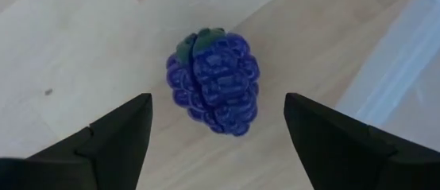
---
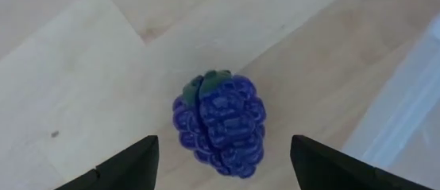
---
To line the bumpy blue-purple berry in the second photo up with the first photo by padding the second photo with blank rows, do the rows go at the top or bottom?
bottom

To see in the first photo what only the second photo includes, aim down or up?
up

